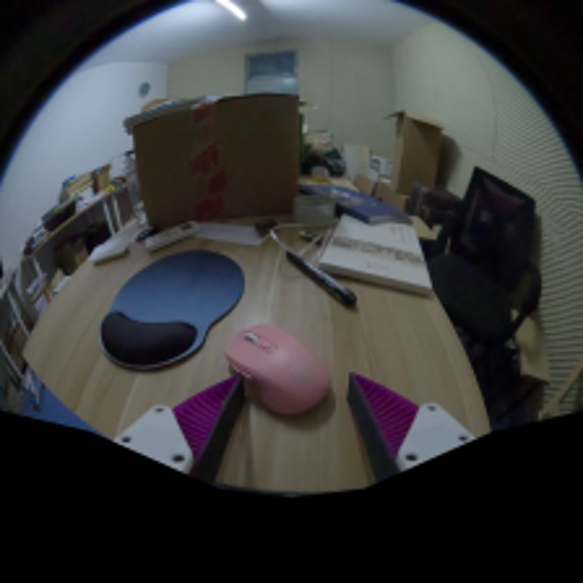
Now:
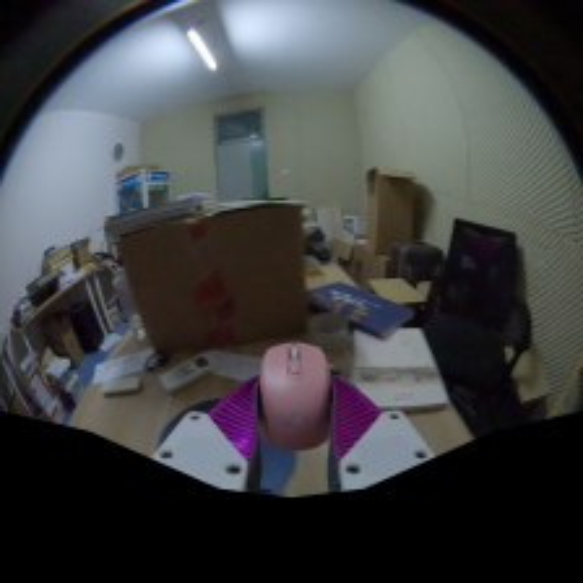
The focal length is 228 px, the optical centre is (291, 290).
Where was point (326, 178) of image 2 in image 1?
[357, 118]
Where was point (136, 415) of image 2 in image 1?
[114, 272]
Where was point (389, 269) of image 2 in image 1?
[407, 207]
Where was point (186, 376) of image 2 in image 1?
[168, 236]
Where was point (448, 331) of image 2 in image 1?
[456, 271]
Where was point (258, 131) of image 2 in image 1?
[291, 70]
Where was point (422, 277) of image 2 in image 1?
[439, 220]
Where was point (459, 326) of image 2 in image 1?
[467, 270]
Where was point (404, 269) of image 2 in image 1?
[422, 209]
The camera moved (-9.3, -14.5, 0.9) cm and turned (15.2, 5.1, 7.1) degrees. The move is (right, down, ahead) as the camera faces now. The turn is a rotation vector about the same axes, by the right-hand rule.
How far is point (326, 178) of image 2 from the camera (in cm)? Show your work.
Match in image 1: (357, 118)
Lens distortion: too large to triangulate
Depth ≈ 330.4 cm
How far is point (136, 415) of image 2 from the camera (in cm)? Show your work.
Match in image 1: (114, 272)
Lens distortion: too large to triangulate
Depth ≈ 31.5 cm
